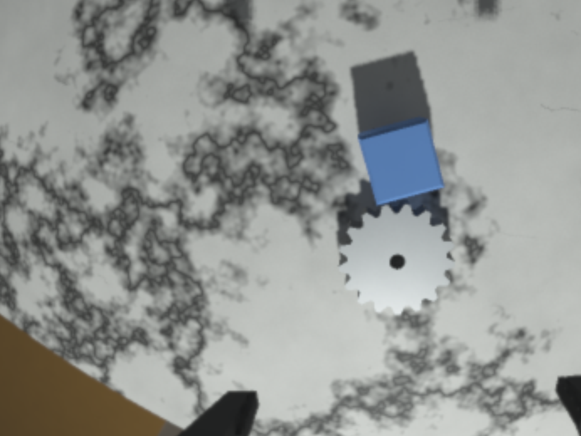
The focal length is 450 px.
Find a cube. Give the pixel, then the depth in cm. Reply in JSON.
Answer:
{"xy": [400, 160], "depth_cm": 16.8}

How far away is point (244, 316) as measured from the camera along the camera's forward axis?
0.227 meters

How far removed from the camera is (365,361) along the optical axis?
0.734 feet

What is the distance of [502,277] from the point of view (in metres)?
0.201

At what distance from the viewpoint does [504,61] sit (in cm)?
17.6

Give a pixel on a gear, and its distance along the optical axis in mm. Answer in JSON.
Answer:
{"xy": [400, 272], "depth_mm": 195}

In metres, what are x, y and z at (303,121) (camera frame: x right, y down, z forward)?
(0.005, -0.043, 0.198)

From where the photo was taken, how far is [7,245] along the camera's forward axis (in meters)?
0.242

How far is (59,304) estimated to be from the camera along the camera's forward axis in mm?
246

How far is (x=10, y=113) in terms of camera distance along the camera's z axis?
220mm

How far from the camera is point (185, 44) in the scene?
0.197 m
